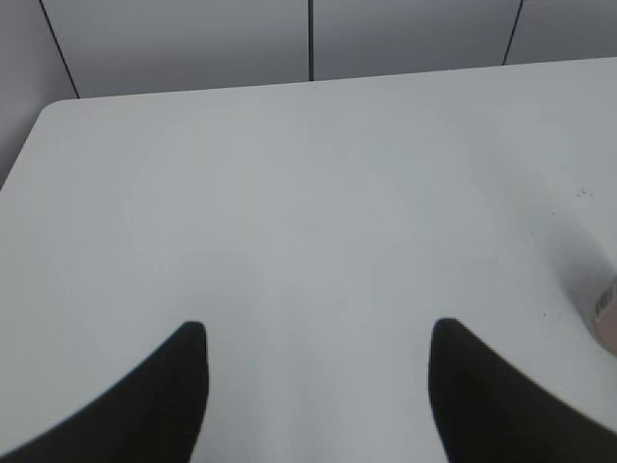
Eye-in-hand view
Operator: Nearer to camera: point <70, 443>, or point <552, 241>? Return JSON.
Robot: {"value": "point <70, 443>"}
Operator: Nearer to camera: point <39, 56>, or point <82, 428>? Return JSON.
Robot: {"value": "point <82, 428>"}
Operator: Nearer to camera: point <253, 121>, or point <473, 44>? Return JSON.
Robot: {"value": "point <253, 121>"}
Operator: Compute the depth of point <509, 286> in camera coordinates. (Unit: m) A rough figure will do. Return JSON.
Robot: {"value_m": 0.43}
